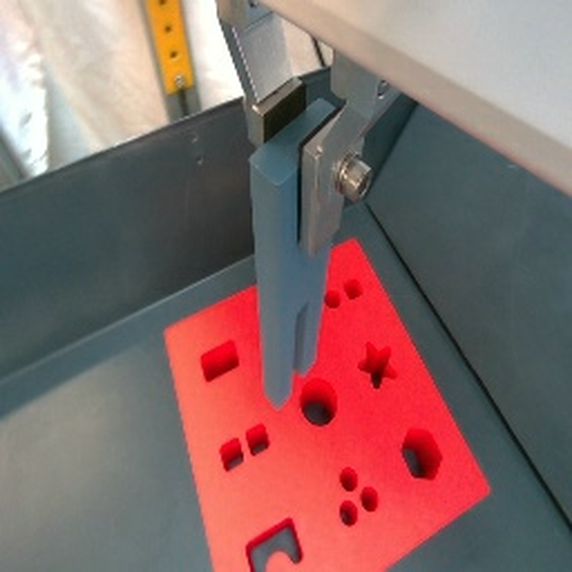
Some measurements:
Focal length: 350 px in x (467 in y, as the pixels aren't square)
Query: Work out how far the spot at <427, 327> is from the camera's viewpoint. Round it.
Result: 16 inches
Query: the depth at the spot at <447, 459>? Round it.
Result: 12 inches
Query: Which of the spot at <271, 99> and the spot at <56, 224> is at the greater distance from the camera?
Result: The spot at <56, 224>
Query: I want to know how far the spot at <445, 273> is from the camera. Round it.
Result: 16 inches
